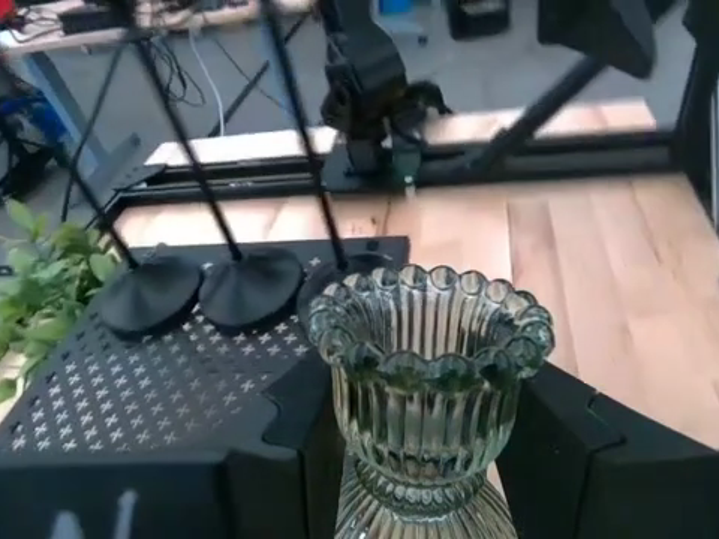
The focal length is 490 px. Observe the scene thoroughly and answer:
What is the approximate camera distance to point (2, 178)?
2.612 metres

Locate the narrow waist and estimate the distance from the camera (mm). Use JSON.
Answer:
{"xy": [412, 482], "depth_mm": 78}

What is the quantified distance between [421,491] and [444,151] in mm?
579

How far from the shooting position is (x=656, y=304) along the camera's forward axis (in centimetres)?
41.0

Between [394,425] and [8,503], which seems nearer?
[8,503]

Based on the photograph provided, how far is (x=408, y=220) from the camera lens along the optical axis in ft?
1.834

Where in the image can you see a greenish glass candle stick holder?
(430, 373)

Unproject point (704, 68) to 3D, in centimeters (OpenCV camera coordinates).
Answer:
(32.6, -19.1, 44.6)

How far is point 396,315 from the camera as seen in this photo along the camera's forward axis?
0.091 m

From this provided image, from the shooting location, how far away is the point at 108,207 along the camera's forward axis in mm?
682

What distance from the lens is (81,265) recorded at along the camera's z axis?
379 millimetres

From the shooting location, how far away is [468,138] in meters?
0.644

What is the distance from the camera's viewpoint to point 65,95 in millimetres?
2520

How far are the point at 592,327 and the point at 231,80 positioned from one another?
312.9 cm

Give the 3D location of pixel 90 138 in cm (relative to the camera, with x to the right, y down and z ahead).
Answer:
(-148.5, -72.5, 270.7)

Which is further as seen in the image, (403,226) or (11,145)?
(11,145)

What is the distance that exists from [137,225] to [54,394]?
1.365ft

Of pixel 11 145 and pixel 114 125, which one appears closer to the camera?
pixel 11 145

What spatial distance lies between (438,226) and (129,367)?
35.6 centimetres
